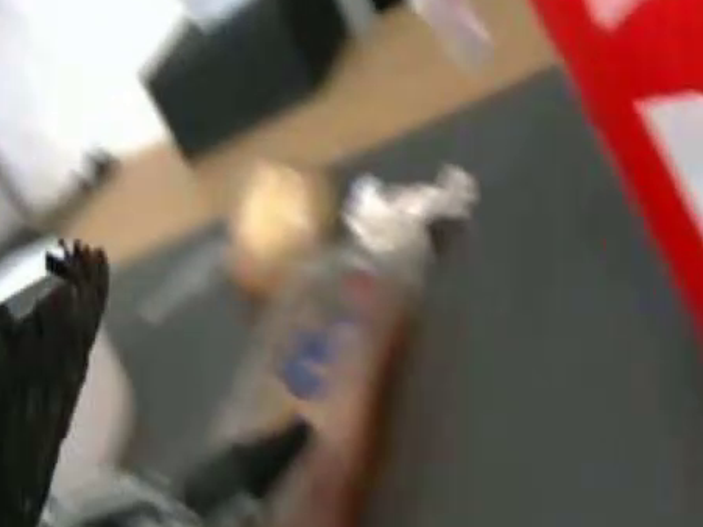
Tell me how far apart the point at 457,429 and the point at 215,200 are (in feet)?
1.517

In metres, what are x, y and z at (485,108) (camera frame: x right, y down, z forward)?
(0.105, -0.091, 0.592)

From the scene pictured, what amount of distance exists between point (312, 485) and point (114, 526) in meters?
0.094

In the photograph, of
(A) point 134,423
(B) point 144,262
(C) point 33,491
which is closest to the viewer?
(C) point 33,491

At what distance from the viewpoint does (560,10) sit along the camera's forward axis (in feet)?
0.797

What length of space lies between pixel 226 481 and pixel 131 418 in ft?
0.841

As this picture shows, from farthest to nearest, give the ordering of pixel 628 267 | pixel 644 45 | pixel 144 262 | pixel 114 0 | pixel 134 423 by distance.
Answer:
1. pixel 114 0
2. pixel 144 262
3. pixel 134 423
4. pixel 628 267
5. pixel 644 45

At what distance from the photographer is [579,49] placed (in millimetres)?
245

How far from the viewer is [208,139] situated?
0.897m

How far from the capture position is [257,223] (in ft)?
1.843

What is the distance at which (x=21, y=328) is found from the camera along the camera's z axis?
0.102 m

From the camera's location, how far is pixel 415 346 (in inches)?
17.71

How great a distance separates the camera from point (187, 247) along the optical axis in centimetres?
72.9

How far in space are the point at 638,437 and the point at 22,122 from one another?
3.444 ft

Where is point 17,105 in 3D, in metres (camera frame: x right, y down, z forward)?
(-0.496, -0.176, 1.132)

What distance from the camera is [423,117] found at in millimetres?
645

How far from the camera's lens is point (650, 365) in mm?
351

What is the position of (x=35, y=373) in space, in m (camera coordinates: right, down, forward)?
(-0.043, 0.011, 0.104)

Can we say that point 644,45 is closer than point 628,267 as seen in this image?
Yes

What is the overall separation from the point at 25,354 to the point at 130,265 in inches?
27.42

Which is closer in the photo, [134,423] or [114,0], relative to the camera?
[134,423]

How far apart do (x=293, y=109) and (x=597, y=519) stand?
0.578m
